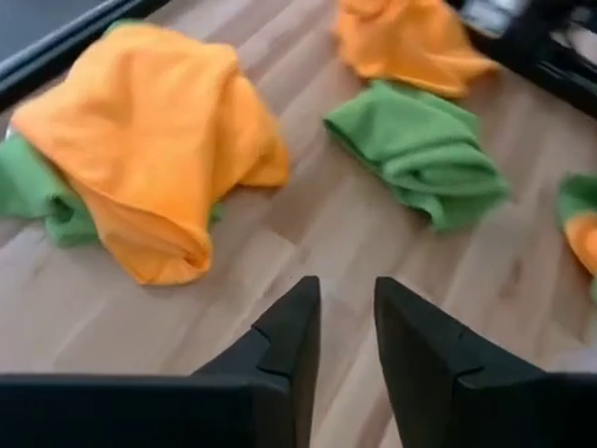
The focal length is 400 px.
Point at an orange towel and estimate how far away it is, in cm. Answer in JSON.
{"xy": [590, 225], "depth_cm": 39.1}
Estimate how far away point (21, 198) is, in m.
0.292
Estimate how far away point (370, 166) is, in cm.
39.1
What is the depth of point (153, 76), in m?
0.331
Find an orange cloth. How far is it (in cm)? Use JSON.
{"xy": [153, 126], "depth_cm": 32.1}
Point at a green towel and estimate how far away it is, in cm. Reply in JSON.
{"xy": [404, 131], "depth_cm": 37.2}
